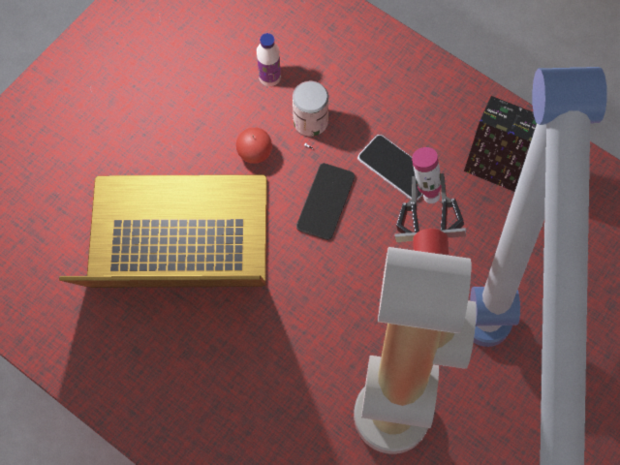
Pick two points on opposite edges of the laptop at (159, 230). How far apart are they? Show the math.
Physical size ≈ 35.5 cm
Opposite edges: (90, 231), (265, 230)
Size in pixels = √((265 − 90)² + (231 − 230)²) = 175 px
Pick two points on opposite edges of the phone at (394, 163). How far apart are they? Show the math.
Physical size ≈ 7.7 cm
Opposite edges: (383, 179), (404, 151)
Size in pixels = √((404 − 383)² + (179 − 151)²) = 35 px
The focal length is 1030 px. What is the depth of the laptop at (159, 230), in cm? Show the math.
Depth = focal length × physical size / size in pixels = 1030 × 35.5 / 175 = 208.9 cm
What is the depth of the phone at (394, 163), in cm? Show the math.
Depth = focal length × physical size / size in pixels = 1030 × 7.7 / 35 = 226.6 cm
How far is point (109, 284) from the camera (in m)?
1.958
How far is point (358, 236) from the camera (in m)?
2.095
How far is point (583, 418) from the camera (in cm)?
133.0
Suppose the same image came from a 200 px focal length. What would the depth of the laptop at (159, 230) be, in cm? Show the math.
Depth = focal length × physical size / size in pixels = 200 × 35.5 / 175 = 40.6 cm
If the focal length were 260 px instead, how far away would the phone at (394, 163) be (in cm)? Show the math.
Depth = focal length × physical size / size in pixels = 260 × 7.7 / 35 = 57.2 cm
